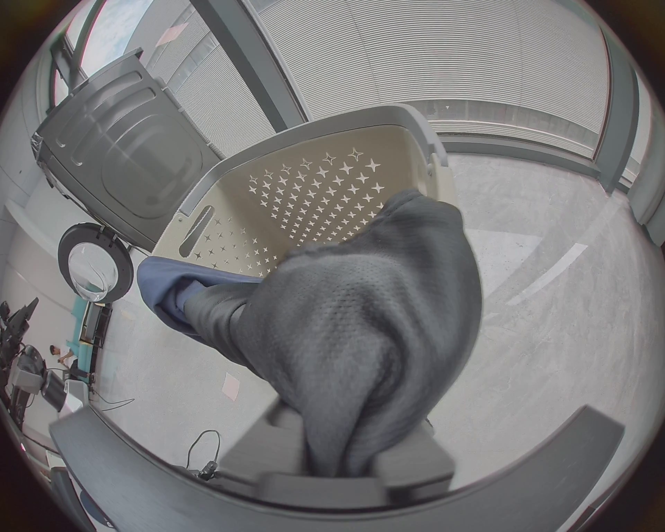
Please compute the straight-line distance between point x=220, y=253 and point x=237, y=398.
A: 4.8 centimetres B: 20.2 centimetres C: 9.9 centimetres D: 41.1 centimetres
D
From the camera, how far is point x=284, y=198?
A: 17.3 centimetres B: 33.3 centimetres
B
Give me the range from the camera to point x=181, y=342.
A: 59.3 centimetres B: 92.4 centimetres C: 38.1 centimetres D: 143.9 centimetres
A
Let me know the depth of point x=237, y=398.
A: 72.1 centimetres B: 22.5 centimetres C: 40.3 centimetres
C
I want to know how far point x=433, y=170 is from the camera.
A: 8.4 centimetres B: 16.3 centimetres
A
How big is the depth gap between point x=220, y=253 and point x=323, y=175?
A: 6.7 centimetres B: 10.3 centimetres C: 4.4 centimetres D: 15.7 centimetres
A
